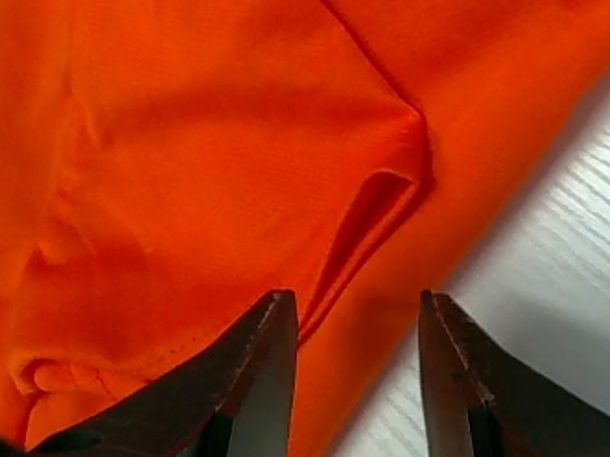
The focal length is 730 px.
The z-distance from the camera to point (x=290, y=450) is 18.3 cm.
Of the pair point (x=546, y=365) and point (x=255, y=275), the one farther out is point (x=255, y=275).
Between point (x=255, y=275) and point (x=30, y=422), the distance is 9.9 cm.
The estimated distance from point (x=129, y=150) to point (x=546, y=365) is 13.1 cm.
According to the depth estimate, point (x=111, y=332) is 20.5 cm from the camera.
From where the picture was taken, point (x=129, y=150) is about 21.6 cm away.
